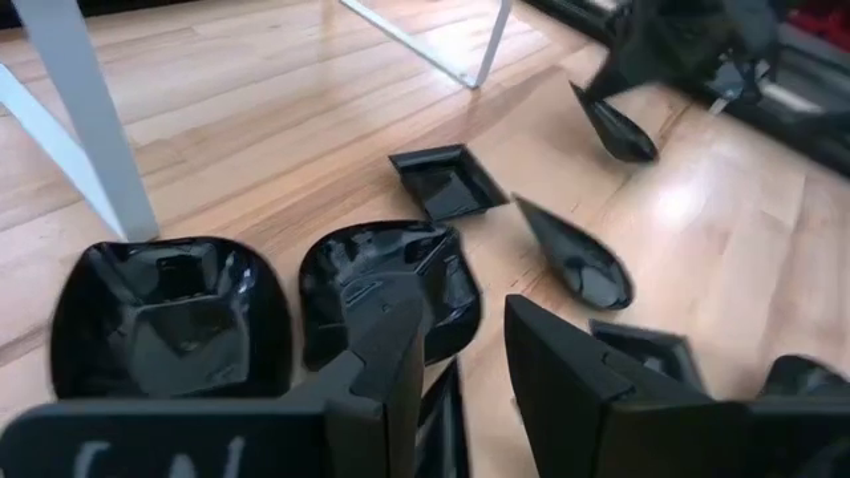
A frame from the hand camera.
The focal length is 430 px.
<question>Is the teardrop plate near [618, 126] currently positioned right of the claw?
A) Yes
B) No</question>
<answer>A</answer>
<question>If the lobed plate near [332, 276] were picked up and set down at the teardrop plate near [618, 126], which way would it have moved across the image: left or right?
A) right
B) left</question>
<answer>A</answer>
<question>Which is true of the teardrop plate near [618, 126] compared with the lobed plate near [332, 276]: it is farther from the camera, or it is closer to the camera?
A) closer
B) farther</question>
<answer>B</answer>
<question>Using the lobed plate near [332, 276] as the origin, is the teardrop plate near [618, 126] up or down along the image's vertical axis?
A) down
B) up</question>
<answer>B</answer>
